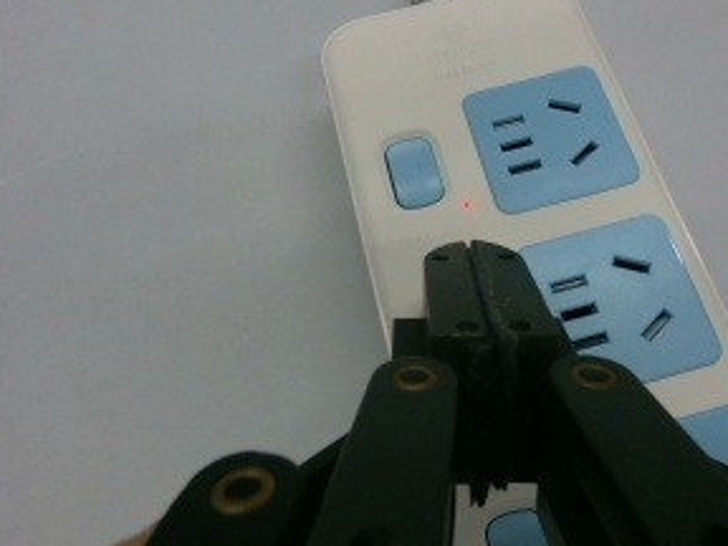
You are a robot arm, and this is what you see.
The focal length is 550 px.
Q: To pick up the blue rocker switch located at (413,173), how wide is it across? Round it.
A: 1 centimetre
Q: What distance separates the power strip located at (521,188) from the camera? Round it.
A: 12 centimetres
